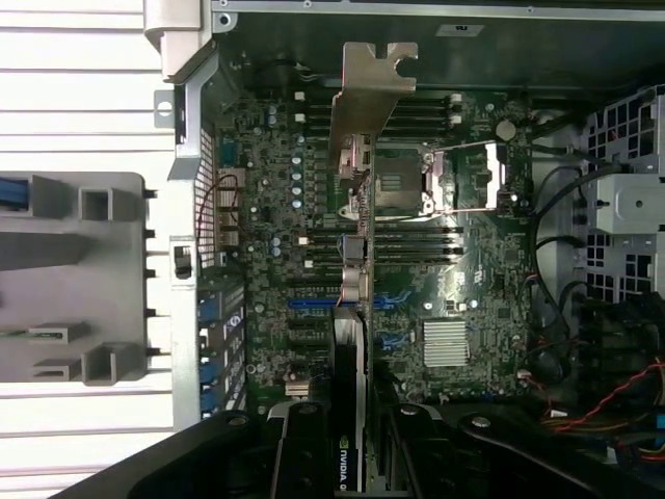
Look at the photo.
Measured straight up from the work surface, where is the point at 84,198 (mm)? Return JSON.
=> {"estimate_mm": 42}
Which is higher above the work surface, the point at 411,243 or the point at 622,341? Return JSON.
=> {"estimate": "point at 622,341"}
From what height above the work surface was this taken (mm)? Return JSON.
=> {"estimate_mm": 414}
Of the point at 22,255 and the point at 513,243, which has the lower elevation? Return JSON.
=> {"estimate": "point at 513,243"}
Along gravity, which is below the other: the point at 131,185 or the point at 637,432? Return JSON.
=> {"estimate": "point at 131,185"}
